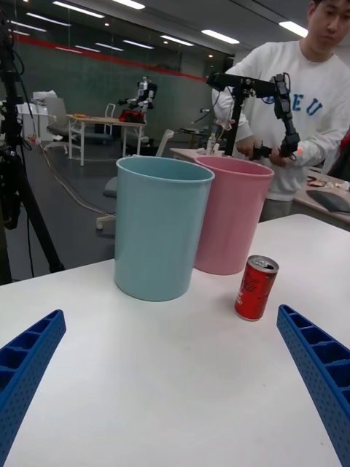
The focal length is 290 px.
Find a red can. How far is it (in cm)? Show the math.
Pixel: (259, 276)
Endpoints: (241, 284), (269, 291)
Size in the image = sqrt((269 - 241)^2 + (291 - 284)^2) = 29 px
Physical size ≈ 4.2 cm
Distance = focal length * physical size / size in the image = 290 * 4.2 / 29 = 42.0 cm
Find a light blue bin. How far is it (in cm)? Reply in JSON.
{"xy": [160, 214], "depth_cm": 38.6}
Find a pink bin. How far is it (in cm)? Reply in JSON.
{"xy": [237, 197], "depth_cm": 49.2}
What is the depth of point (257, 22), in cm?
434.3
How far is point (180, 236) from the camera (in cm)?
41.2
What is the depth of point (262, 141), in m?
1.09
